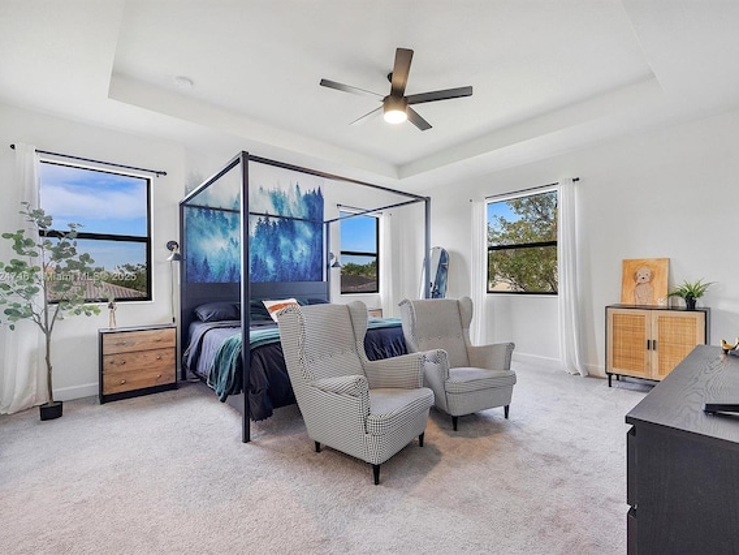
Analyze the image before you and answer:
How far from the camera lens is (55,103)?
11.2 ft

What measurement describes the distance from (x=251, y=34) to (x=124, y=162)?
89.3 inches

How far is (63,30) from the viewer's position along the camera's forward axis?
97.2 inches

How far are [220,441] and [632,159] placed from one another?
490 cm

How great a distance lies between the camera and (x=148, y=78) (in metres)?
3.35

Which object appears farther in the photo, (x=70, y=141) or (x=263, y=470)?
(x=70, y=141)

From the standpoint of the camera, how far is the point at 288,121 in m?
4.19

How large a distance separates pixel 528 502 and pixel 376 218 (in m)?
5.23

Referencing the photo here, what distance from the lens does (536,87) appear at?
337cm

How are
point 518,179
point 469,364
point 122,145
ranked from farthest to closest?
point 518,179 → point 122,145 → point 469,364

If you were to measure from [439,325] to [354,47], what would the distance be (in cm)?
241

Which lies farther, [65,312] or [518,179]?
[518,179]

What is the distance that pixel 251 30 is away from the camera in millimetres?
2687

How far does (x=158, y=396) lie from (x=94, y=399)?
591 mm

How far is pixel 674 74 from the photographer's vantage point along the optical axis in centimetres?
280

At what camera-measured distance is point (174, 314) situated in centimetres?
435

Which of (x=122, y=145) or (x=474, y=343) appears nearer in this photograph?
(x=122, y=145)

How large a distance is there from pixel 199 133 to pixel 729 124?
527cm

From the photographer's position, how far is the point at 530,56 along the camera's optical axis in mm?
2898

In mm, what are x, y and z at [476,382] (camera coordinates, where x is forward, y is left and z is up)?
(2793, -831, -806)

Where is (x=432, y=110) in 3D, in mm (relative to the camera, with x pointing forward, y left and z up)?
(3832, -670, 1751)

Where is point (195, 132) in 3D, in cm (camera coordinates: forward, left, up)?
(395, 181, 152)

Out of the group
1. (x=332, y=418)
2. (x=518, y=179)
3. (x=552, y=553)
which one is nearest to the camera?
(x=552, y=553)
